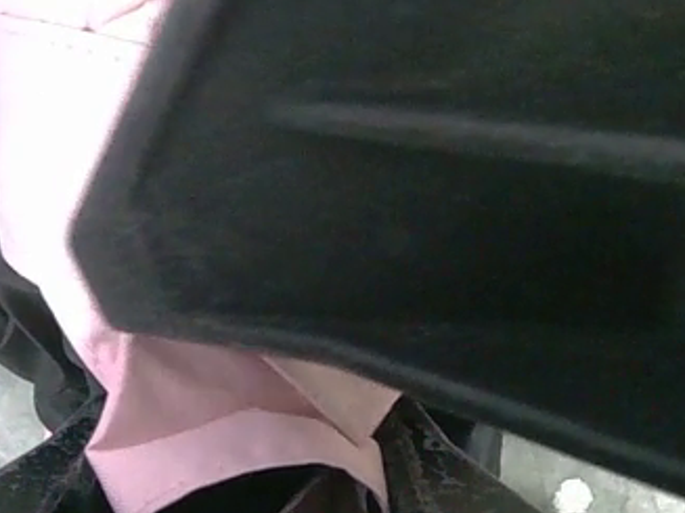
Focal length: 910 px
Of the point at column 451, row 482 and the point at column 260, row 65, which has the smaller depth?
=> The point at column 260, row 65 is the nearer one.
By how much does the camera's distance to the point at column 135, row 444 exceed its distance to the point at column 558, row 279? [cm] Round it.
=> The point at column 135, row 444 sits 3 centimetres further back.
Tell me the distance from the viewpoint to the point at column 149, row 285. [cm] Round it.
=> About 8 centimetres.
In this image, which is closer: the point at column 160, row 407 or the point at column 514, row 382?
=> The point at column 514, row 382 is nearer the lens.
The point at column 451, row 482 and the point at column 135, row 444: distance? [cm] Round it.
=> Straight line: 3 centimetres.
